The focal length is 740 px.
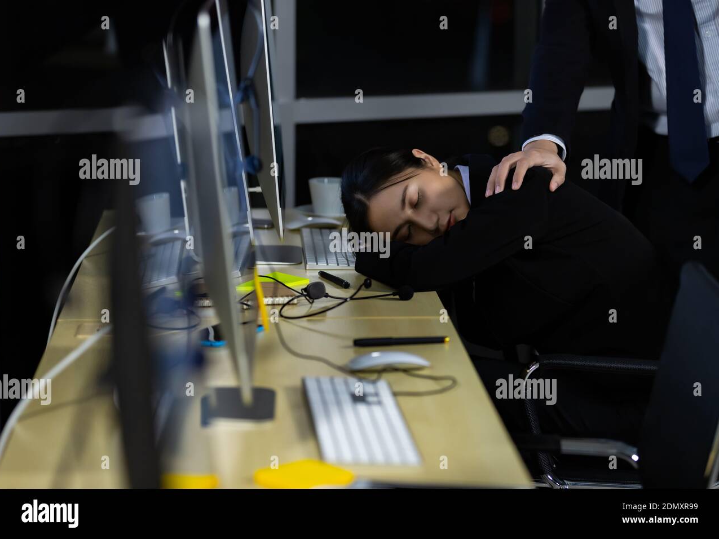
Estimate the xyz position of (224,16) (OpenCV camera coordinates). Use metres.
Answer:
(-0.23, -0.44, 1.28)

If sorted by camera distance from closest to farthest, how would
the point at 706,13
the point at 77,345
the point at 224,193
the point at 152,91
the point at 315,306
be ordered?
1. the point at 224,193
2. the point at 77,345
3. the point at 315,306
4. the point at 706,13
5. the point at 152,91

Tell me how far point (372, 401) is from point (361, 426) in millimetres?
86

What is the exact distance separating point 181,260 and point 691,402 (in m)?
0.90

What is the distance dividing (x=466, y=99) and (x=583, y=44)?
948 mm

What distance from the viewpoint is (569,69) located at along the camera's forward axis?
6.70 feet

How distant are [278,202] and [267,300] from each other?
22cm

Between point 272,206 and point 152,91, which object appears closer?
point 272,206

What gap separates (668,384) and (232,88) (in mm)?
933

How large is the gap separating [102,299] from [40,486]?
0.68m

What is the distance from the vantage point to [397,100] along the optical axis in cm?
294

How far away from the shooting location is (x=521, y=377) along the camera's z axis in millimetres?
1472

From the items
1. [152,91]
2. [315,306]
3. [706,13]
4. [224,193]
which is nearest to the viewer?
[224,193]

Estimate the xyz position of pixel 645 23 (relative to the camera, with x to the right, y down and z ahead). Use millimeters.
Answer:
(770, -661, 1998)

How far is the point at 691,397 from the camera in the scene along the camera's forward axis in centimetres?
103

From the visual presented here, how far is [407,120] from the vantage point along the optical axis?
299cm

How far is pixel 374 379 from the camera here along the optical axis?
1184 millimetres

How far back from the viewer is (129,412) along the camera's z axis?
653mm

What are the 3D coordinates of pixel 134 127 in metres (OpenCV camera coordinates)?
(-0.22, -0.14, 0.71)

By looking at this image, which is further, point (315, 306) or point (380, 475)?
point (315, 306)

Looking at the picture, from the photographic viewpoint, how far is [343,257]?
197 cm

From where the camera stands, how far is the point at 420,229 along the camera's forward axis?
179cm

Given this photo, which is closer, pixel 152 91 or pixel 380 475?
pixel 380 475
